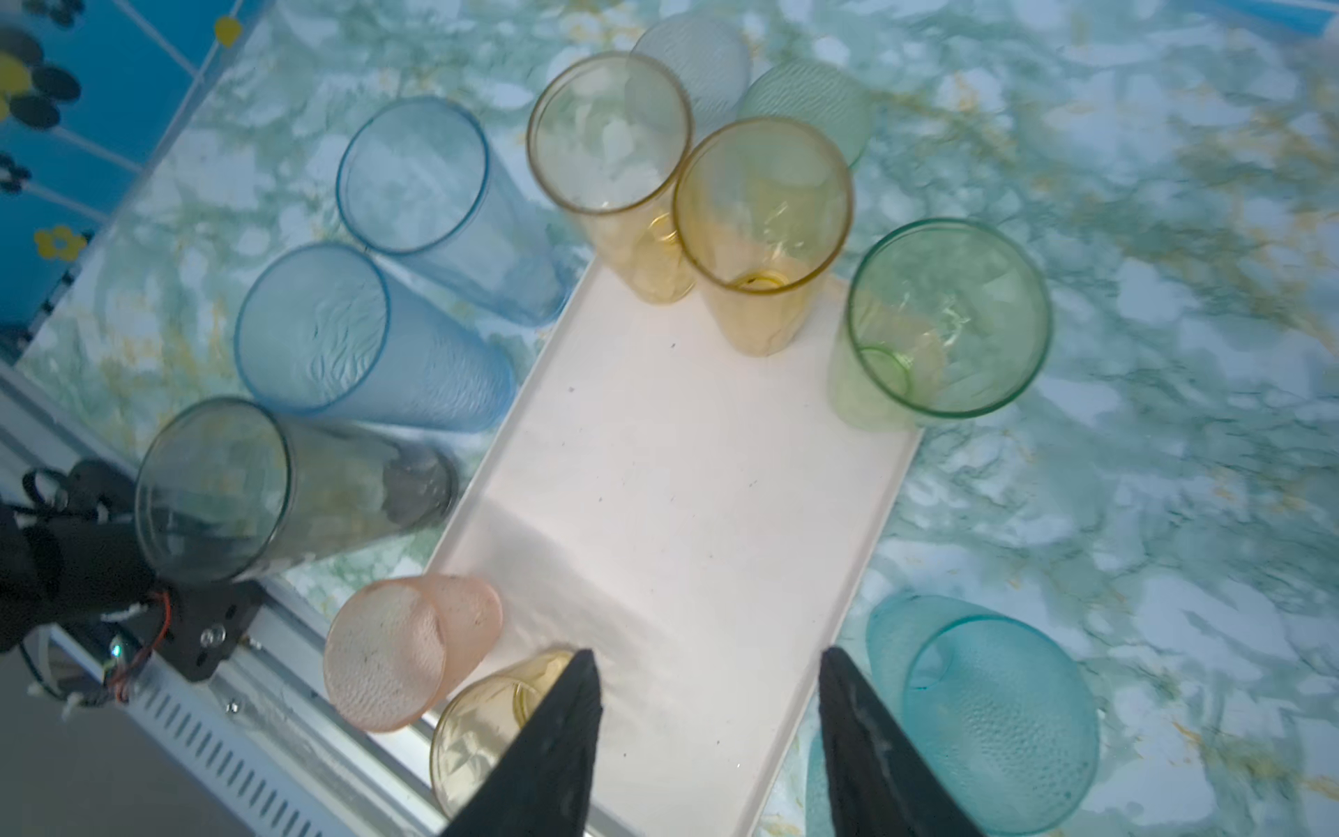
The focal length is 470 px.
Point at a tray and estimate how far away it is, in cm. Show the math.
Location: (676, 503)
Edge pixels: (487, 454), (846, 609)
Size in the image = √((846 − 487)² + (609 − 454)²) = 391 px
True size ≈ 27.5 cm
Distance from the camera = focal length × true size / size in the image = 470 × 27.5 / 391 = 33.1 cm
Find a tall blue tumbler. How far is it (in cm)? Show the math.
Location: (467, 248)
Edge pixels: (427, 277), (494, 153)
Size in the image = √((494 − 427)² + (277 − 153)²) = 141 px
True size ≈ 7.1 cm
Distance from the camera = focal length × true size / size in the image = 470 × 7.1 / 141 = 23.7 cm
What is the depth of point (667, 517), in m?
0.334
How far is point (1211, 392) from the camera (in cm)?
32.3
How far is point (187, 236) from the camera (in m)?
0.406
